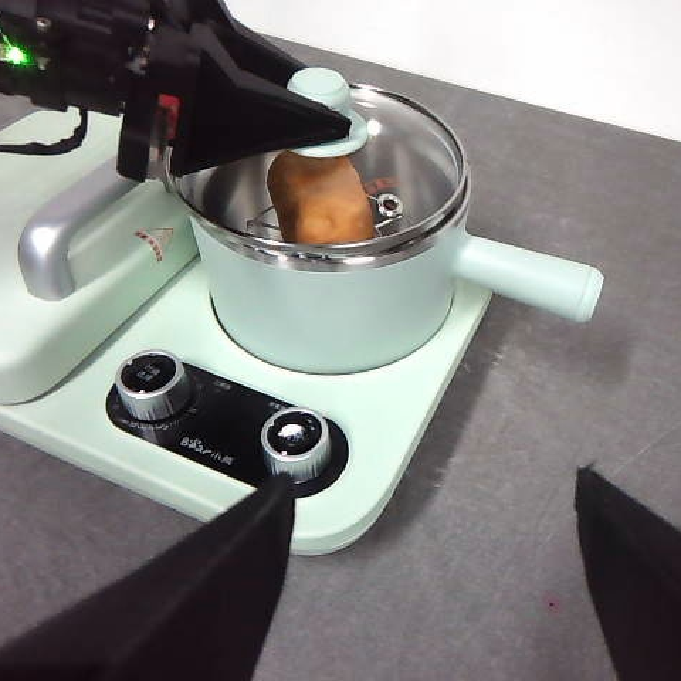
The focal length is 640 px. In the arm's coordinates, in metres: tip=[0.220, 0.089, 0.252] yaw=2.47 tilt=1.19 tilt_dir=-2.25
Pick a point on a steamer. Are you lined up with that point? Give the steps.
Steamer: pixel (339, 304)
Spot straight below the gripper: below the picture
Offset right in the picture ≈ -0.047 m
Offset up in the picture ≈ 0.186 m
Picture right, in the arm's axes = (cos(yaw), sin(yaw)) = (cos(2.47), sin(2.47)) = (-0.783, 0.622)
Picture up, in the arm's axes = (-sin(yaw), cos(yaw)) = (-0.622, -0.783)
Move = offset right × picture right + offset up × picture up = -0.047 × (-0.783, 0.622) + 0.186 × (-0.622, -0.783) = (-0.079, -0.175) m
New position = tip + move = (0.220, 0.089) + (-0.079, -0.175) = (0.141, -0.086) m
Distance to move = √((-0.079)² + (-0.175)²) = 0.192 m
Lined up (within 0.02 m)? 0.192 ≥ 0.02, so no
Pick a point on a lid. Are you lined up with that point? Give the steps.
Lid: pixel (407, 156)
Spot straight below the gripper: below the picture
Offset right in the picture ≈ -0.015 m
Offset up in the picture ≈ 0.293 m
Picture right, in the arm's axes = (cos(yaw), sin(yaw)) = (cos(2.47), sin(2.47)) = (-0.783, 0.622)
Picture up, in the arm's axes = (-sin(yaw), cos(yaw)) = (-0.622, -0.783)
Move = offset right × picture right + offset up × picture up = -0.015 × (-0.783, 0.622) + 0.293 × (-0.622, -0.783) = (-0.171, -0.239) m
New position = tip + move = (0.220, 0.089) + (-0.171, -0.239) = (0.049, -0.150) m
Distance to move = √((-0.171)² + (-0.239)²) = 0.294 m
Lined up (within 0.02 m)? 0.294 ≥ 0.02, so no
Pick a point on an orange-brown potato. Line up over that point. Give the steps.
Orange-brown potato: pixel (321, 200)
Spot straight below the gripper: below the picture
Offset right in the picture ≈ -0.060 m
Offset up in the picture ≈ 0.237 m
Picture right, in the arm's axes = (cos(yaw), sin(yaw)) = (cos(2.47), sin(2.47)) = (-0.783, 0.622)
Picture up, in the arm's axes = (-sin(yaw), cos(yaw)) = (-0.622, -0.783)
Move = offset right × picture right + offset up × picture up = -0.060 × (-0.783, 0.622) + 0.237 × (-0.622, -0.783) = (-0.100, -0.223) m
New position = tip + move = (0.220, 0.089) + (-0.100, -0.223) = (0.120, -0.134) m
Distance to move = √((-0.100)² + (-0.223)²) = 0.244 m
Lined up before moving (within 0.02 m)? 0.244 ≥ 0.02, so no
